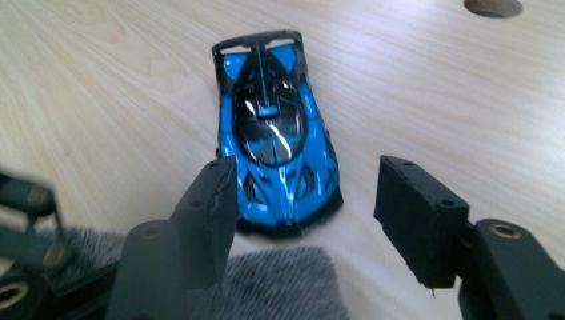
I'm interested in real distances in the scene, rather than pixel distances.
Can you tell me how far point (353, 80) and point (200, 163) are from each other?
0.438ft

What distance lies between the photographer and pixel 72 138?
0.220 m

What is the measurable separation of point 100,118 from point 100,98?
0.026 m

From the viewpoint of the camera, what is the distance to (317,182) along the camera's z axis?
15.3cm

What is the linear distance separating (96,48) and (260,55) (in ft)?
0.648

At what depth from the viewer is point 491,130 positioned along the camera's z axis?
18.9 centimetres

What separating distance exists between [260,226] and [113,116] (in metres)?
0.162

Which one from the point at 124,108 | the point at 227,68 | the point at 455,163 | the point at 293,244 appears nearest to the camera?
the point at 293,244

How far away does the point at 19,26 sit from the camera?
1.113 feet

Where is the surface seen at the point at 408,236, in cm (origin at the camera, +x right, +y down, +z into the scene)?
(3.5, 2.1, 7.9)

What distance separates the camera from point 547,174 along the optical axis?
0.167 m

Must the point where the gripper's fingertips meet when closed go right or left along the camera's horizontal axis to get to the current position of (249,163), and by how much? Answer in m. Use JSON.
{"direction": "left", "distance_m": 0.027}

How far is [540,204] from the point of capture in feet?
0.513

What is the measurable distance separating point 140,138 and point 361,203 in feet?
0.532

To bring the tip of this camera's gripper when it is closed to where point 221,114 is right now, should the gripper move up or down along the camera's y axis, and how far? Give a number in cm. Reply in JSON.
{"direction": "up", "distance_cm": 3.6}

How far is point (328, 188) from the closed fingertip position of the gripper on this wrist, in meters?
0.044

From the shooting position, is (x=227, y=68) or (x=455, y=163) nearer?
(x=455, y=163)

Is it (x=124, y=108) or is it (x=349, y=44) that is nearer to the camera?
(x=124, y=108)

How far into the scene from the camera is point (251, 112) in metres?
0.179

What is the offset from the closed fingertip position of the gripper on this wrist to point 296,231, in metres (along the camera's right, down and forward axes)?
(-0.001, 0.030, 0.037)

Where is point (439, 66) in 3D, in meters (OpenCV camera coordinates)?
(0.126, -0.075, 0.230)

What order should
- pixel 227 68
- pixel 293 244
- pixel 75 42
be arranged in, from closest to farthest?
pixel 293 244 < pixel 227 68 < pixel 75 42

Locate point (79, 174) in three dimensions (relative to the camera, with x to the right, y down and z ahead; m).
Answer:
(-0.140, 0.010, 0.198)

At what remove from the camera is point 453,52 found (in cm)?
23.9

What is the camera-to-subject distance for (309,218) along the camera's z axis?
0.149m

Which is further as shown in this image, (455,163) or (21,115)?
(21,115)

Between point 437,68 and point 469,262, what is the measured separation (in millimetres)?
207
